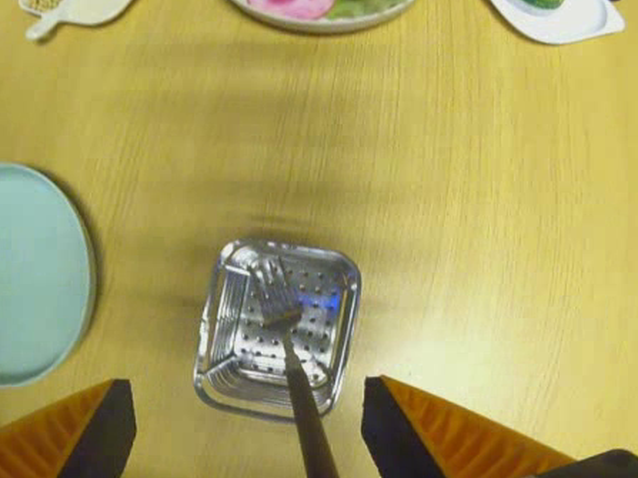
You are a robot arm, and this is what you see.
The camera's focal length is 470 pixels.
What's the range from the camera to the pale green plate at (26, 278)? I need it in centimeters. Roughly is fine. Digits only.
33
What's the range from the camera to the spot at pixel (477, 293)? I need it in centimeters. Roughly is fine. Digits only.
32
What's the range from the camera to the spot at pixel (433, 383)? I need it in centimeters. Roughly is fine. Digits only.
31
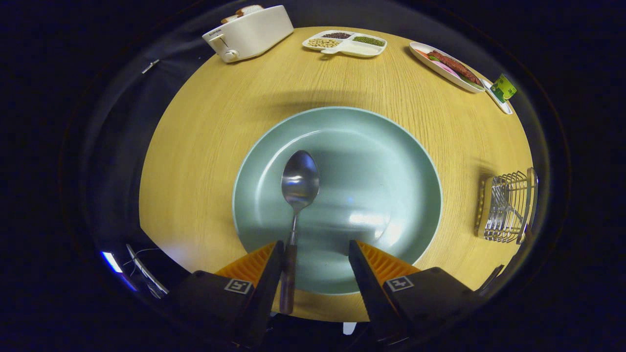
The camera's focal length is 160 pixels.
What's the range from the camera to the round wooden table at (205, 146)? I need it in centimeters. Roughly is fine. Digits only.
20
What's the range from the camera to the pale green plate at (391, 161)? I need it in centimeters. Roughly is fine. Digits only.
16
What's the range from the camera to the spot at pixel (453, 201)? I need it in centimeters. Roughly is fine. Digits only.
14
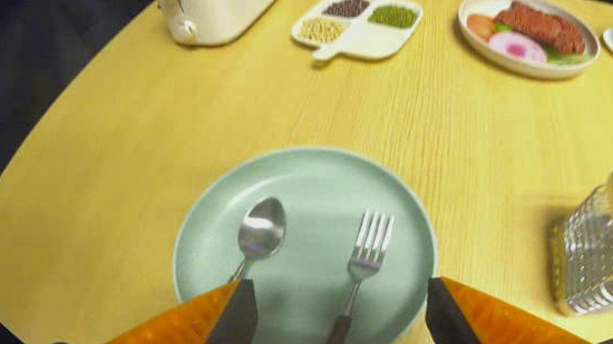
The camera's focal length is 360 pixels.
What's the range from the camera to the spot at pixel (412, 66)? I need it in centimeters. Roughly is fine. Digits only.
41
What's the range from the camera to the pale green plate at (312, 187)? I need it in centimeters. Roughly is fine. Digits only.
32
What's the range from the camera to the fork at (352, 294)? I need it in centimeters. Roughly is fine. Digits only.
26
